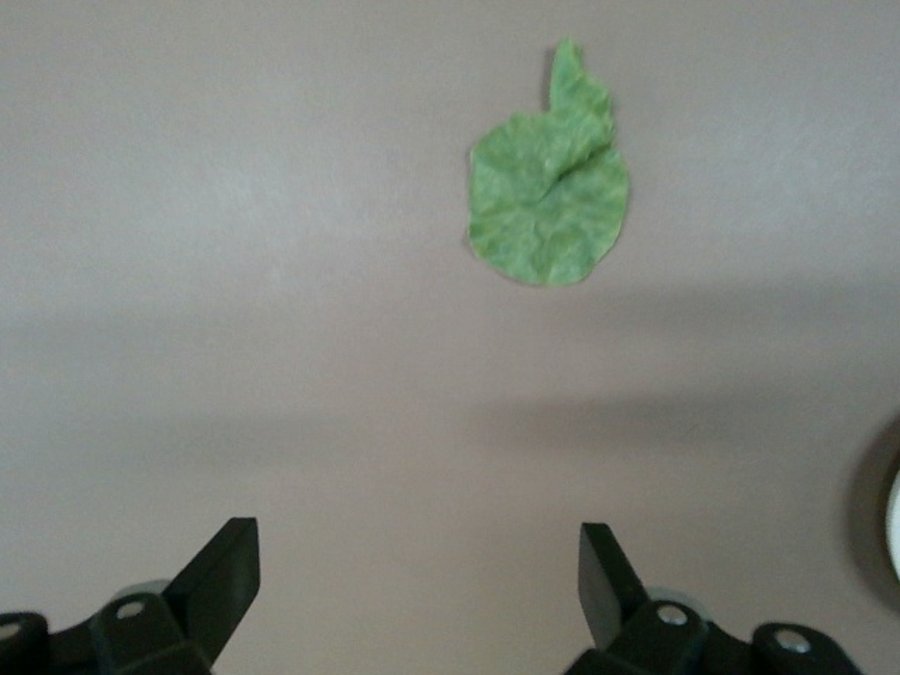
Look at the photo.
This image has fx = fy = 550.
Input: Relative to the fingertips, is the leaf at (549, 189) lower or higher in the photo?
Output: higher
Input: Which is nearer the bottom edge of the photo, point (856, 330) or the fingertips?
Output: the fingertips
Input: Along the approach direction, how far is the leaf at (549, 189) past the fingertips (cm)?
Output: approx. 20.1 centimetres
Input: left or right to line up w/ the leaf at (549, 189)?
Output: right
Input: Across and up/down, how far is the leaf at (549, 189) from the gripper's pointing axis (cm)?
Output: 7.1 centimetres to the right / 14.5 centimetres up
